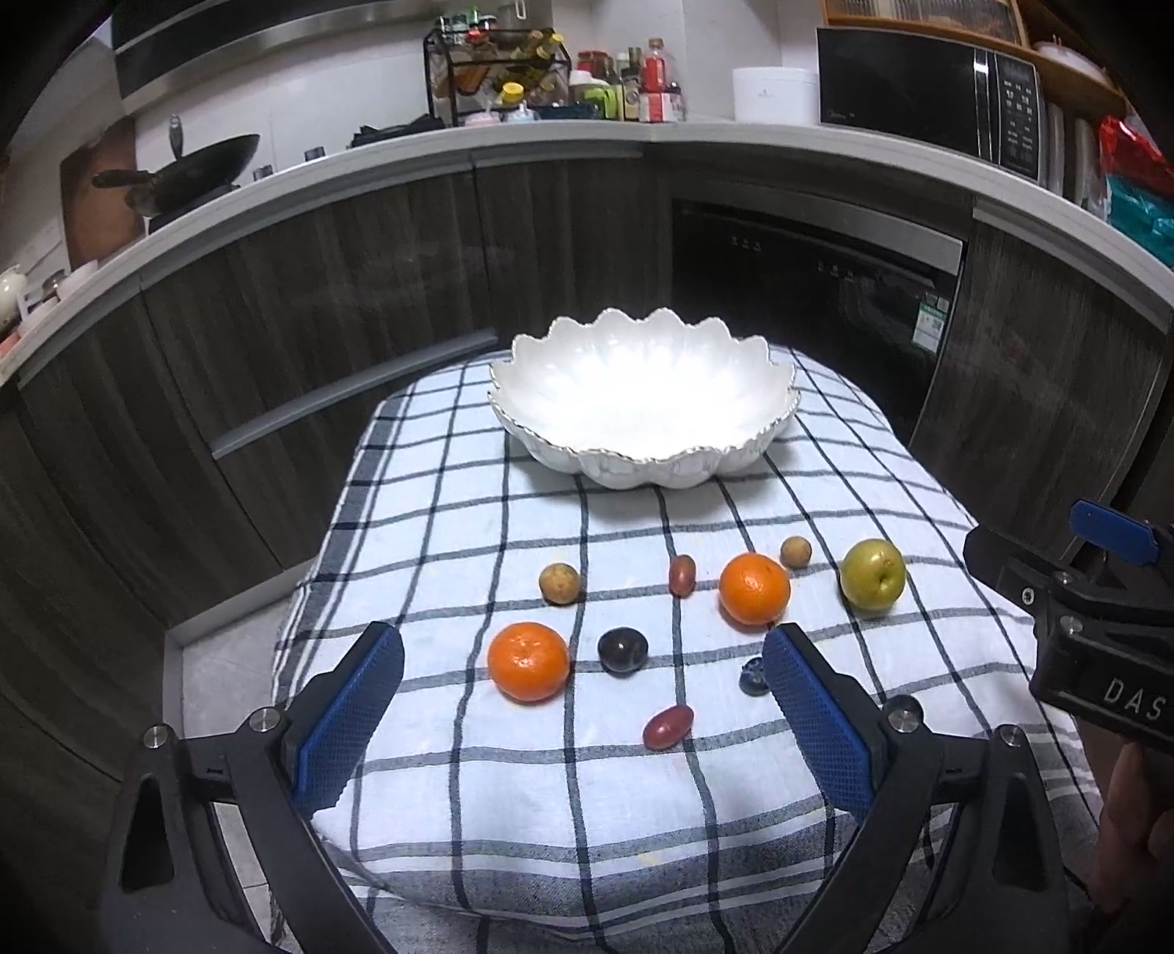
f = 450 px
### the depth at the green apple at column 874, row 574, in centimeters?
23.9 cm

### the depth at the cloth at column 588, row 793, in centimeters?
19.3 cm

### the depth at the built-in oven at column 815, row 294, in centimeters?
61.8 cm

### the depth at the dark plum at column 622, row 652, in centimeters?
23.8 cm

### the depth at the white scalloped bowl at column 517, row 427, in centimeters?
33.3 cm

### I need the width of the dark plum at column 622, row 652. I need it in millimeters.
29 mm

